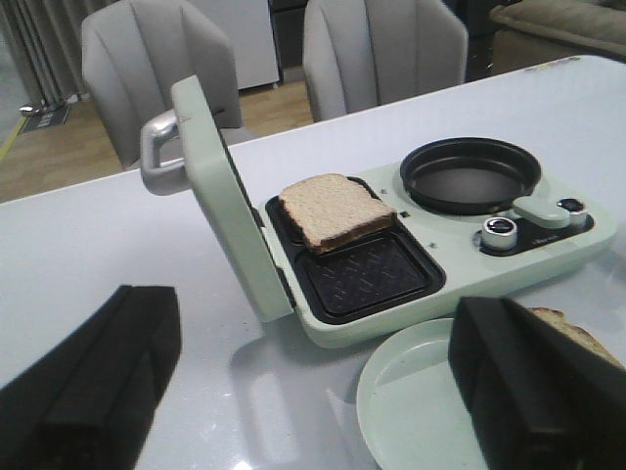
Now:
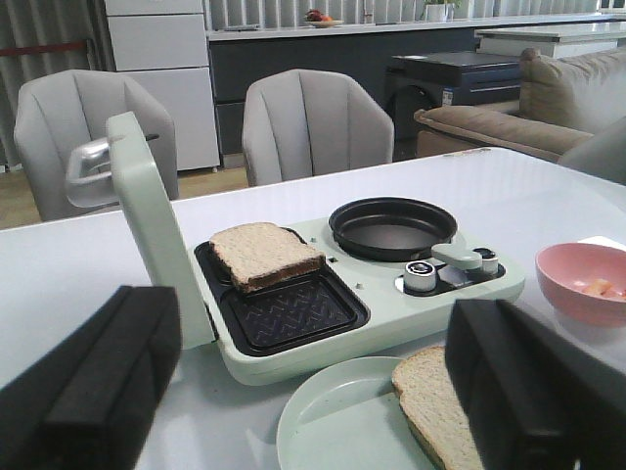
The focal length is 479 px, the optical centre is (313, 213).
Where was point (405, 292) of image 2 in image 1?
[483, 251]
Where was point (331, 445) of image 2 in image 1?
[409, 407]
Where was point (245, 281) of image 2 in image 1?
[318, 243]
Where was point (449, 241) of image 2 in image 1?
[532, 190]
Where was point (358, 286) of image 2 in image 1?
[432, 245]
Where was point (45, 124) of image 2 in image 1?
[110, 60]
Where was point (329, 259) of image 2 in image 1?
[401, 214]
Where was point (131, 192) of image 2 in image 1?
[205, 187]
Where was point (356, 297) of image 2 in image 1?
[430, 257]
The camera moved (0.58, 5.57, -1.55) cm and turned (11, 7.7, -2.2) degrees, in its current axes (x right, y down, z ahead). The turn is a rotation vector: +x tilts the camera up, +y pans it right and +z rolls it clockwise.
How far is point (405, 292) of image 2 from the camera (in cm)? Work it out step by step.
Match in image 1: (483, 251)
Lens distortion: small
With the camera's turn undone = (483, 251) rotated by (-11, -7.7, 2.2) degrees = (415, 348)
Parallax in y = 348 - 292 = 56 px
Pixels from centre = 348 - 213 = 135 px
Depth = (focal length * move down - pixels from centre * move ahead) / parallax = (479 * 5.57 - 135 * (-1.55)) / 56 = (2668.03 - (-209.25)) / 56 = 2877.28 / 56 = 51.4 cm
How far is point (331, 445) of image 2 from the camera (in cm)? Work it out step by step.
Match in image 1: (409, 407)
Lens distortion: small
With the camera's turn undone = (409, 407) rotated by (-11, -7.7, 2.2) degrees = (340, 523)
Parallax in y = 523 - 445 = 78 px
Pixels from centre = 523 - 213 = 310 px
Depth = (focal length * move down - pixels from centre * move ahead) / parallax = (479 * 5.57 - 310 * (-1.55)) / 78 = (2668.03 - (-480.5)) / 78 = 3148.53 / 78 = 40.4 cm
